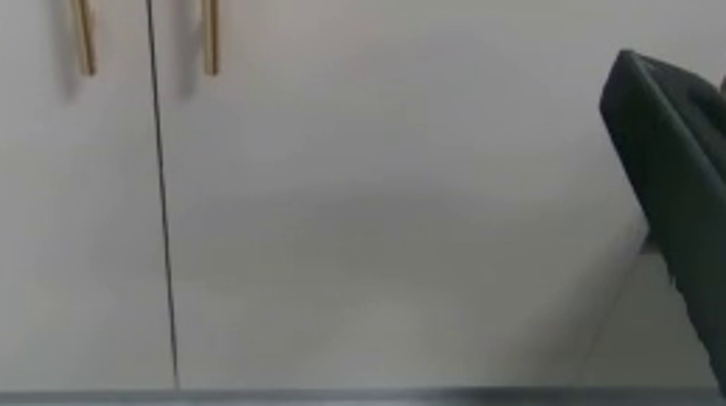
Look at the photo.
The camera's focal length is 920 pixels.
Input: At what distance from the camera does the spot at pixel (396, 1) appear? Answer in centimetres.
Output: 61.8 centimetres
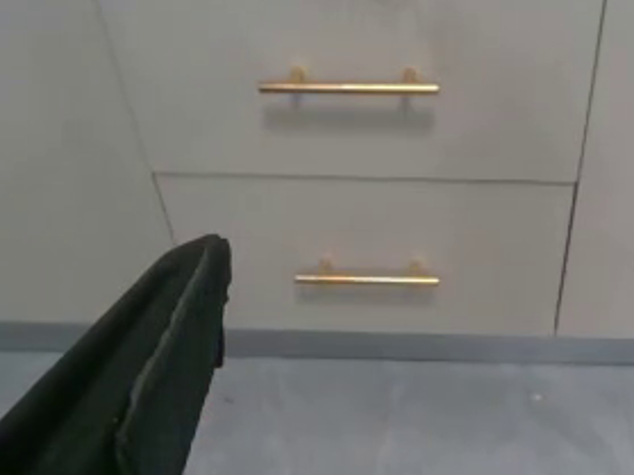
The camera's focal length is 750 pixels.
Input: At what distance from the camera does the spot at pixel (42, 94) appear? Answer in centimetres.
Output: 74.4 centimetres
